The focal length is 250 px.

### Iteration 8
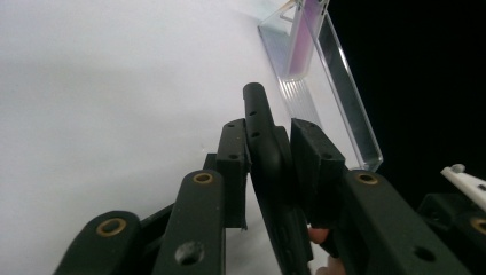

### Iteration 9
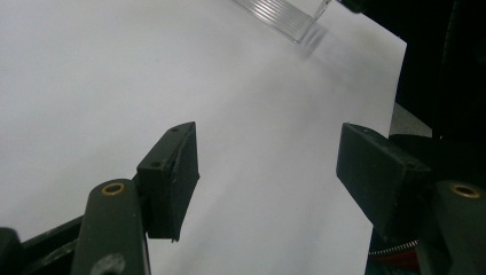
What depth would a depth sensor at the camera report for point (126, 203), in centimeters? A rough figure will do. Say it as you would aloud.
six centimetres
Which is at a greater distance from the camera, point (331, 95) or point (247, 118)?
point (331, 95)
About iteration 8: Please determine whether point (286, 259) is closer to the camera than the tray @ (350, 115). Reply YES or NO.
YES
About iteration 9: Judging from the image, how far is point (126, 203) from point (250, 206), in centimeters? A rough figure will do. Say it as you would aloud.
fourteen centimetres
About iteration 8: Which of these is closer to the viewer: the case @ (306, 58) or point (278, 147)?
point (278, 147)
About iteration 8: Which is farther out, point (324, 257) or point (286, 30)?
point (286, 30)
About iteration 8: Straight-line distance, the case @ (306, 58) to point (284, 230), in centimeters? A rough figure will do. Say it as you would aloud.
thirty-four centimetres
